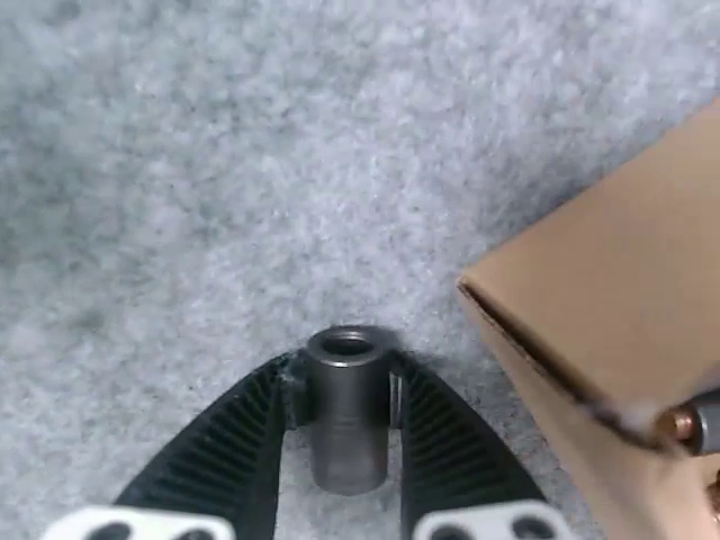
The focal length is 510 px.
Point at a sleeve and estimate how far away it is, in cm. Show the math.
Position in the image: (349, 433)
Edge pixels: (348, 325), (348, 495)
Apparent span = 495 - 325 = 170 px
True span ≈ 3.8 cm
Depth = focal length × true span / apparent span = 510 × 3.8 / 170 = 11.4 cm
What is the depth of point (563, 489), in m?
0.147
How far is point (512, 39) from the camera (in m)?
0.104
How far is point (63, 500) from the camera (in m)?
0.122
